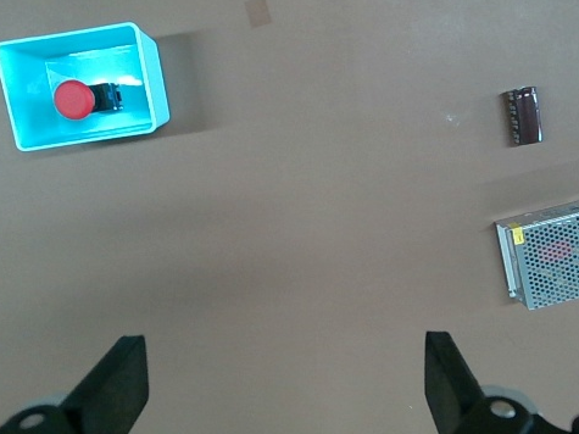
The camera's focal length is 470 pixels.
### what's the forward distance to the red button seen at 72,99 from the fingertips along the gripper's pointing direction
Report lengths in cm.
30.0 centimeters

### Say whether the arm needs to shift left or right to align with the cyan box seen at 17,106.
left

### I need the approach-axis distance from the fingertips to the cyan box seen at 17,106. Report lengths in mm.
319 millimeters

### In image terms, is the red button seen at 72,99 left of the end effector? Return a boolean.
true

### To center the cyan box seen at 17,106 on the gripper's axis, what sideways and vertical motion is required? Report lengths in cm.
left: 29.4 centimeters / up: 9.5 centimeters

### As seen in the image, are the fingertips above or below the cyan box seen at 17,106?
below

